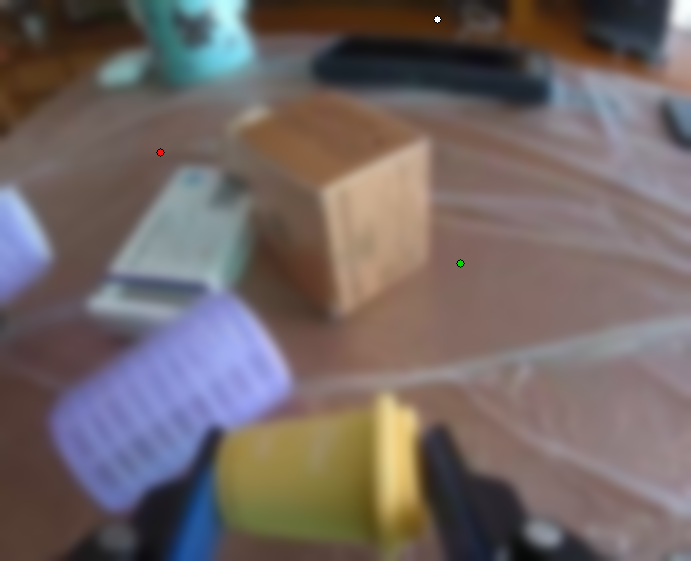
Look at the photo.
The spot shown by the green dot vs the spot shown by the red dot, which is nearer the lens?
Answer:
spot shown by the green dot
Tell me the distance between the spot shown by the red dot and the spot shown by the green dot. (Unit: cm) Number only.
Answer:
19.1
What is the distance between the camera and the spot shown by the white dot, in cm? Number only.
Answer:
117.5
